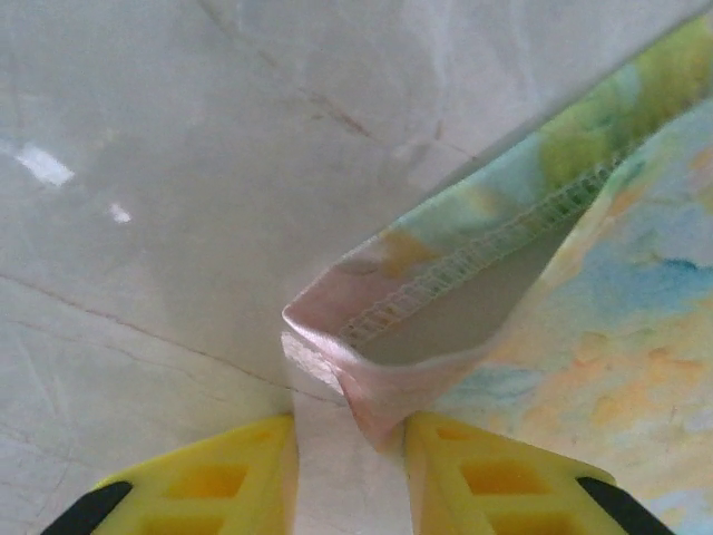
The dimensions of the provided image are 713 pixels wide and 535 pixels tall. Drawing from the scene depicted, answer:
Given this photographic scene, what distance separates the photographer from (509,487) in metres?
0.071

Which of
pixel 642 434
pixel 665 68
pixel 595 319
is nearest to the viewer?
pixel 665 68

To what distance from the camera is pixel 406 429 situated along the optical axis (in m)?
0.091

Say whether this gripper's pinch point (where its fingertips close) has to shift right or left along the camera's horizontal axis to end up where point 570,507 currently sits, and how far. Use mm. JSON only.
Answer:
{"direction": "right", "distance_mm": 28}

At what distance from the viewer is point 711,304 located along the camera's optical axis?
3.46 inches

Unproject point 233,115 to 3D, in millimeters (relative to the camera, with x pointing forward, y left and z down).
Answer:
(60, 16, -21)

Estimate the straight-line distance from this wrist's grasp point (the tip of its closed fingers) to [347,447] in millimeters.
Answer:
4

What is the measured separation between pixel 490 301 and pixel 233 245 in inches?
1.82

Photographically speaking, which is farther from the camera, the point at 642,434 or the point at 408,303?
the point at 642,434

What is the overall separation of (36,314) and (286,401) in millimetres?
45

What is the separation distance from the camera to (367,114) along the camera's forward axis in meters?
0.062

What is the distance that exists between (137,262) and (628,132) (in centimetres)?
8.0

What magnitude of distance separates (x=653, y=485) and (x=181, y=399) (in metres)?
0.124

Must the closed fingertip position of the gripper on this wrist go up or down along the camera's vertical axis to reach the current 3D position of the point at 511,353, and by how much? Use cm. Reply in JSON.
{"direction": "up", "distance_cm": 1.8}

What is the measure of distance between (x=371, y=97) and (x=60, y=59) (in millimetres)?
40

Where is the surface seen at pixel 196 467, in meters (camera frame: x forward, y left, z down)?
(0.070, 0.025, 0.032)

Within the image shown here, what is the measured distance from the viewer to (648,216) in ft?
0.250

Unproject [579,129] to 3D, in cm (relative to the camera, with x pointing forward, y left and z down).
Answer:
(6.7, -3.6, -2.2)

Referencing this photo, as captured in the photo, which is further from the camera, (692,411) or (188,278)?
(692,411)

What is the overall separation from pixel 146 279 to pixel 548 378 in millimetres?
81

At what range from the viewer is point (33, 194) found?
2.41 inches

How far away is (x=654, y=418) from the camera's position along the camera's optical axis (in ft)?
0.340

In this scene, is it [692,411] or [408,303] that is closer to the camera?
[408,303]

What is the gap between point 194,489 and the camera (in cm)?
7.0

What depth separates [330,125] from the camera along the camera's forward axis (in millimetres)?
62

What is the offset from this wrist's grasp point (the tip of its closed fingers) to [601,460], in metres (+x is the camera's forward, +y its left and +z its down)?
(0.016, -0.062, 0.013)

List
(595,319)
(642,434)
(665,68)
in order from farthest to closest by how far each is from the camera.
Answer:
1. (642,434)
2. (595,319)
3. (665,68)
